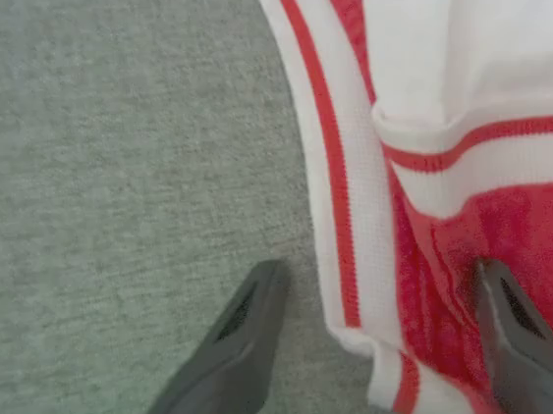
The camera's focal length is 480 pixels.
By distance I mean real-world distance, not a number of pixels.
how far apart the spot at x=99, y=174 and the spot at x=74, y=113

15 mm.

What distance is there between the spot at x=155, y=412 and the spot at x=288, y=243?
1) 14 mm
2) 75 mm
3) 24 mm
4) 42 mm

4) 42 mm

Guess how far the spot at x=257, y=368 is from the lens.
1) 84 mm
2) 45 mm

1) 84 mm

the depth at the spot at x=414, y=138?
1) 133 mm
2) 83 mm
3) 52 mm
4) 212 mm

2) 83 mm

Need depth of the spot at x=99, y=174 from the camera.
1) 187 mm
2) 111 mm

2) 111 mm

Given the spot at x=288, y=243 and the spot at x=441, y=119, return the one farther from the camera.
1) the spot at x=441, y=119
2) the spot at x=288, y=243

2) the spot at x=288, y=243

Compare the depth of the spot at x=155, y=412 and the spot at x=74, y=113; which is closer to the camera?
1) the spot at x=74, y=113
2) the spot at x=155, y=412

2) the spot at x=155, y=412

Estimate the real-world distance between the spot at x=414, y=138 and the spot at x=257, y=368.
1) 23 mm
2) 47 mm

2) 47 mm

